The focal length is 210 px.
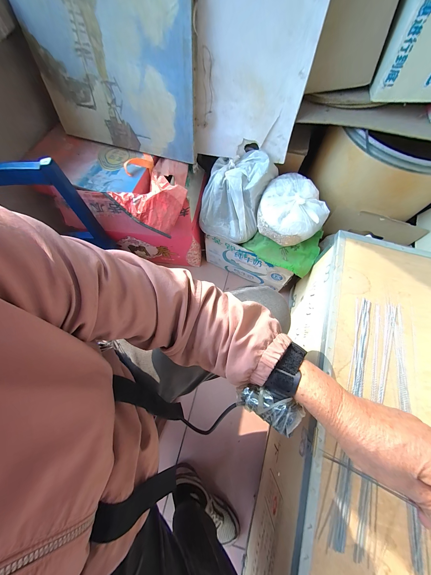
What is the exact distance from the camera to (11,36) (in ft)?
1.56

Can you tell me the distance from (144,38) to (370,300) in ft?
2.52

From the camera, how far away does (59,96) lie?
0.55m

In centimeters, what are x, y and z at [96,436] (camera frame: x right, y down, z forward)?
(-11.8, 14.8, 20.4)

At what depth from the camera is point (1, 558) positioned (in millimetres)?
131

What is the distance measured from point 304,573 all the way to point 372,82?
38.39 inches

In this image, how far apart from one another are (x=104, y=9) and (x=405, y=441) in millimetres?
867

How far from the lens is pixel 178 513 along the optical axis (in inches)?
20.18

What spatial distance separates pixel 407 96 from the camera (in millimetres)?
467

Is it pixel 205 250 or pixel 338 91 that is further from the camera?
pixel 205 250

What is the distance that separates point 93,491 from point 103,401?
0.07 m

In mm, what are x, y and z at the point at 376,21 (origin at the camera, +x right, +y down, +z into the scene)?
(322, -532, 412)

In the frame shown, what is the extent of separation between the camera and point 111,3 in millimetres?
430

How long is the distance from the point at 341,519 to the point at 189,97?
2.948ft

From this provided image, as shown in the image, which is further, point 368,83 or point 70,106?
point 70,106

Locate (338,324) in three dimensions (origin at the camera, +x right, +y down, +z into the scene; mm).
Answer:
(269, 81, 450)

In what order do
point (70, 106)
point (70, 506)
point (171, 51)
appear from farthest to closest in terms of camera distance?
1. point (70, 106)
2. point (171, 51)
3. point (70, 506)

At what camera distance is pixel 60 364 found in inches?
6.95

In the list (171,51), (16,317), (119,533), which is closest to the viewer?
(16,317)

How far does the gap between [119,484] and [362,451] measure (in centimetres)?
25.8

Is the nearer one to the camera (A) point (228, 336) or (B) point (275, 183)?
(A) point (228, 336)

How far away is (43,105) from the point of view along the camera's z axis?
23.47 inches

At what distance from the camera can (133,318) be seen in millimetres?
227
